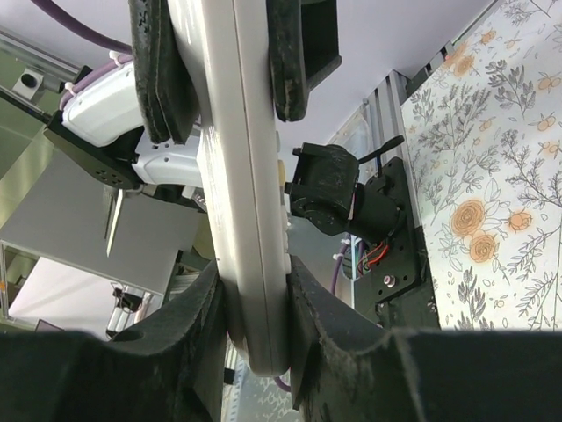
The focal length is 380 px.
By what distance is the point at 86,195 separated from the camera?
88.38 inches

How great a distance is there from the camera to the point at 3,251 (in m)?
2.20

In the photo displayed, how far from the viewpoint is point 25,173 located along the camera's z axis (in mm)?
3227

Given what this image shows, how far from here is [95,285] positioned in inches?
110.51

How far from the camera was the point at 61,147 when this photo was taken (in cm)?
41.0

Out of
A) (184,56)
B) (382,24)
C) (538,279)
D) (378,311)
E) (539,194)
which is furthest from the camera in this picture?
(382,24)

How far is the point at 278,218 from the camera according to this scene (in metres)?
0.10

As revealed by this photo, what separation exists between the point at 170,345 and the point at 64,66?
0.80m

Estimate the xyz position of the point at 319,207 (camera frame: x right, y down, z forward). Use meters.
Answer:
(0.041, -0.004, 0.420)

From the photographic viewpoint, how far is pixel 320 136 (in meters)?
0.79

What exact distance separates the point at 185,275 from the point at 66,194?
2.842ft

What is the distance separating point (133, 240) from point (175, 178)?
6.440 feet

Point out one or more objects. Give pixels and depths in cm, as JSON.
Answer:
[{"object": "remote", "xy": [245, 175], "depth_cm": 9.2}]

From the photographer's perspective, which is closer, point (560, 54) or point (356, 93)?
point (560, 54)

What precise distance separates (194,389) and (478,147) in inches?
16.73

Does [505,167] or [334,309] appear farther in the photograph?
[505,167]

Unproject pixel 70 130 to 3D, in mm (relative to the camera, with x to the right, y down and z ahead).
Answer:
(-227, -87, 396)

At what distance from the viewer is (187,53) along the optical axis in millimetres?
87
